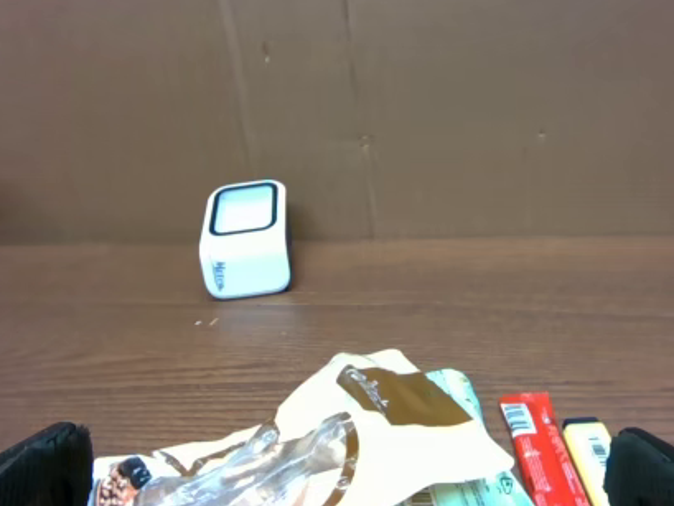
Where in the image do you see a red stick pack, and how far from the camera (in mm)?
(541,455), 307 mm

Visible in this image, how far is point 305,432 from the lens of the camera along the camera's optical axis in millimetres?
305

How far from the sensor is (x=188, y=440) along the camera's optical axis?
0.379m

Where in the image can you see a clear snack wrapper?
[243, 473]

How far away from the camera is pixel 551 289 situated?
0.493 metres

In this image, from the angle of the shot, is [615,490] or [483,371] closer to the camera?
[615,490]

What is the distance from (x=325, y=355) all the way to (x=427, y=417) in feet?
0.567

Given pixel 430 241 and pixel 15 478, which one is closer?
pixel 15 478

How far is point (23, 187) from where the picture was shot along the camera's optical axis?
813mm

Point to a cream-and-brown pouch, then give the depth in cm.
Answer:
[397, 406], 29.6 cm

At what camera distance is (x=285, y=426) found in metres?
0.323

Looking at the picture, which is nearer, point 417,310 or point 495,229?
point 417,310

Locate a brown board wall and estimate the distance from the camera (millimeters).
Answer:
(491, 96), 552 millimeters

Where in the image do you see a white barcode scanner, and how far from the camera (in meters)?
(244,238), 0.551 meters

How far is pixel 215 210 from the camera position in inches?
23.39

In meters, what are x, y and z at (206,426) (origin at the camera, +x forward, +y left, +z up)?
(0.391, 0.095, -0.126)

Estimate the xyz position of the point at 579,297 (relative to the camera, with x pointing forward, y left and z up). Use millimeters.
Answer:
(475, -219, -40)

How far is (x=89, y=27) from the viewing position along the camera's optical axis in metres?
0.662

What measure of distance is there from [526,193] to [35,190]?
0.697 m

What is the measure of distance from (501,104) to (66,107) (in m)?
0.563

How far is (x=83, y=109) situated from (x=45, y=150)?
0.104 metres

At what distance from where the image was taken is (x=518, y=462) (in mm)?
313
